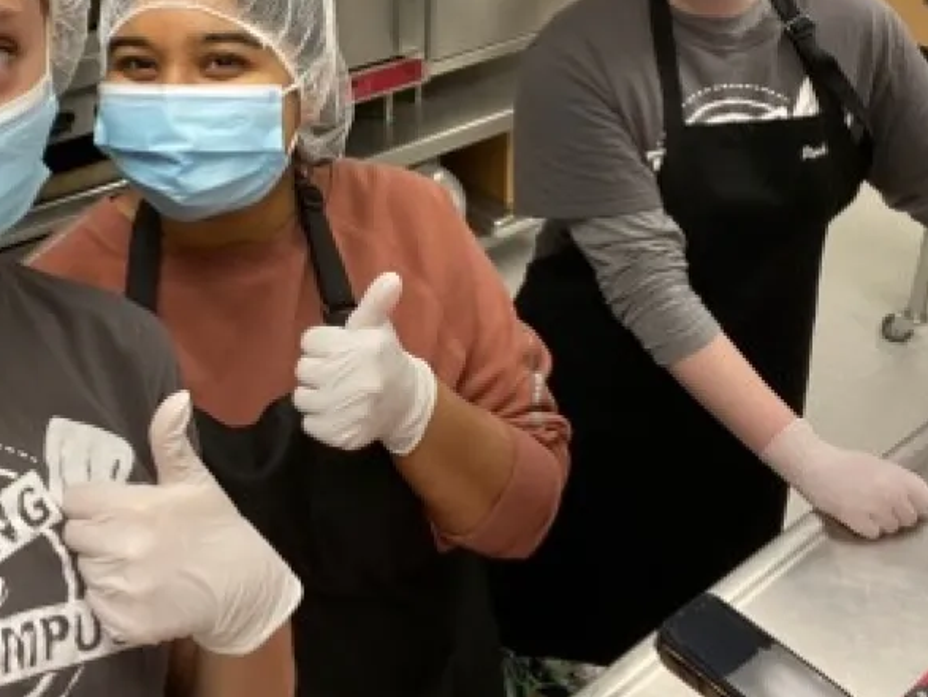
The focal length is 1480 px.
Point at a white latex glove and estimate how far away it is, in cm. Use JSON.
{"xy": [178, 553], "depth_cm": 87.3}
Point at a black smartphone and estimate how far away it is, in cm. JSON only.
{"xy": [756, 677], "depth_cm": 106.1}
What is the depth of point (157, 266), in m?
1.208
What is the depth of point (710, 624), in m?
1.103
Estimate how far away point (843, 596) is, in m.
1.145
